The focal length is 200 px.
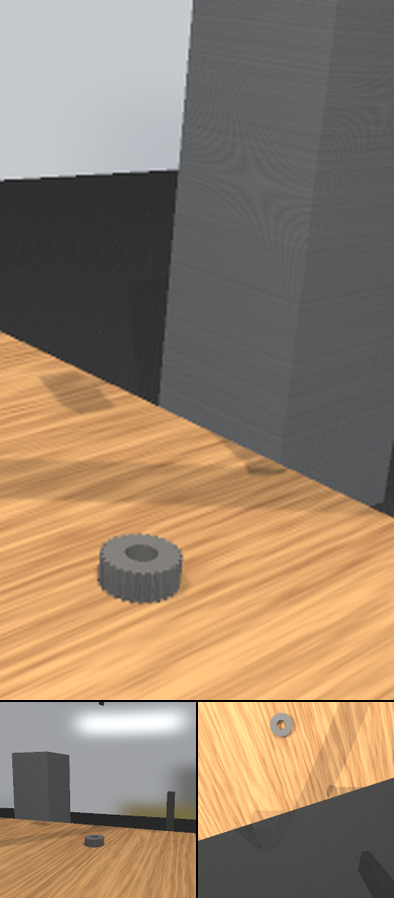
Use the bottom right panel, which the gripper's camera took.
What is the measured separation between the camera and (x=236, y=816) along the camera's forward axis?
0.42 meters

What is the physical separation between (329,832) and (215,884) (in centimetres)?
88.7

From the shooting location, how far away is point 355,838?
53.84 inches

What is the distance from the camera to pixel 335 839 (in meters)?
1.36

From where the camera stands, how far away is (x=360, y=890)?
1.52m

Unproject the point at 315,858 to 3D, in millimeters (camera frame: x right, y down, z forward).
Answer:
(134, 401, 1396)

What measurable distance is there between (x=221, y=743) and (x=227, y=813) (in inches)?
5.63

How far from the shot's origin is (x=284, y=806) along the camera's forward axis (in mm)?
419

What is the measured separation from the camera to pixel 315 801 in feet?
1.38

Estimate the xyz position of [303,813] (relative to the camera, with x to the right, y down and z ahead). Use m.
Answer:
(0.049, 0.083, 1.273)

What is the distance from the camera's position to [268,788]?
403 millimetres

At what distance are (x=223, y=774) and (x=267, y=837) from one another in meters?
0.97

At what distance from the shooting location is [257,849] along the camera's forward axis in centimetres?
133.3

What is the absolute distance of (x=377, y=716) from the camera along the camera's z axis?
0.38 meters

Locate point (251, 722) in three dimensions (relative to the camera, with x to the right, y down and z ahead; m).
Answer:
(-0.081, -0.141, 0.359)
